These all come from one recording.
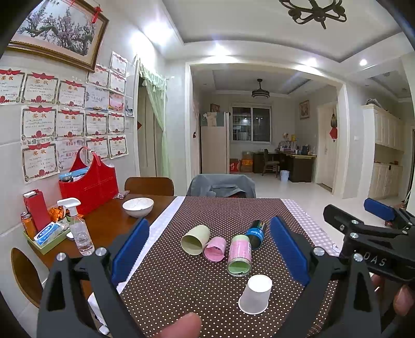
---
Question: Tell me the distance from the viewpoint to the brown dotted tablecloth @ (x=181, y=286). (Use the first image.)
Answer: 34.7 centimetres

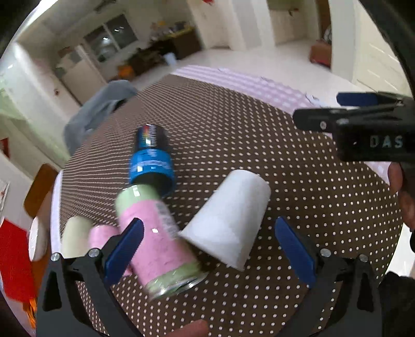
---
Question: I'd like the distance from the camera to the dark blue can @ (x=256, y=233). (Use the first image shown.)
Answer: 49.7 centimetres

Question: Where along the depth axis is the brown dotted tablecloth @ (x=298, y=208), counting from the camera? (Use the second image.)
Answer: 17.6 centimetres

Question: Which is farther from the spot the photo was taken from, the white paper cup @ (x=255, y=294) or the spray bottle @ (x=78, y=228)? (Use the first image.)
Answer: The spray bottle

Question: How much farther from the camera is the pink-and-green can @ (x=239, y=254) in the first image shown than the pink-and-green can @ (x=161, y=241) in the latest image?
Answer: 25.1 centimetres

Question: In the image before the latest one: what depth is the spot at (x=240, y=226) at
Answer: 65.7 centimetres

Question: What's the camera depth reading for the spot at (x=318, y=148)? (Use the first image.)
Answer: 341.0 centimetres

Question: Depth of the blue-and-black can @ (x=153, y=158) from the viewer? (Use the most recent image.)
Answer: 20.9 centimetres

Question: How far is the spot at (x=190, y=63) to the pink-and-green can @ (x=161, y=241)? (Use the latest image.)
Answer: 336.6 centimetres

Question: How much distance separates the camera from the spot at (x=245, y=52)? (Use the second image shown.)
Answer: 232.3 centimetres

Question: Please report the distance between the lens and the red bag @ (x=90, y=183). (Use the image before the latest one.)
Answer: 74.2 centimetres

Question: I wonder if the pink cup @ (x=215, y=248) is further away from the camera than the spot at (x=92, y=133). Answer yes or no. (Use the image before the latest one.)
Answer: No

